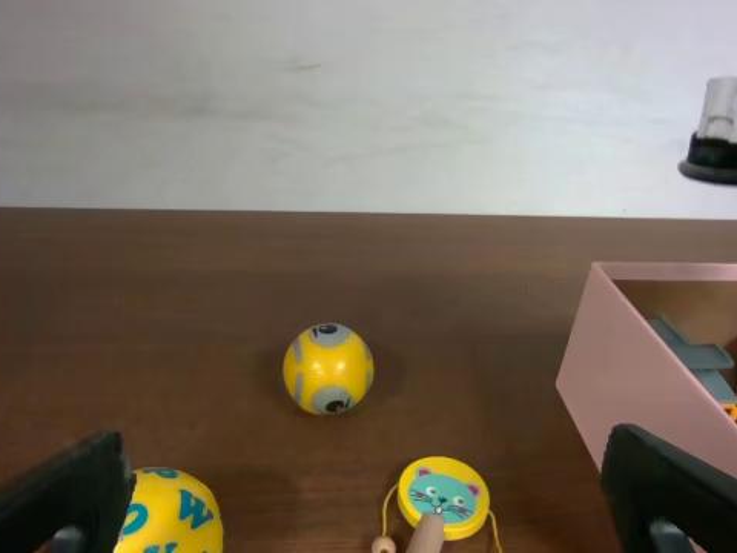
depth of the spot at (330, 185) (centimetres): 60.8
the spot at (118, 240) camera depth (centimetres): 53.7
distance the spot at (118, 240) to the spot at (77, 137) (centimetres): 13.6
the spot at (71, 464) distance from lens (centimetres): 7.8
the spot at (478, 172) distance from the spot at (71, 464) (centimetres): 58.0
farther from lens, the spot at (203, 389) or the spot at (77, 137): spot at (77, 137)
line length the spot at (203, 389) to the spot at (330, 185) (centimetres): 32.9
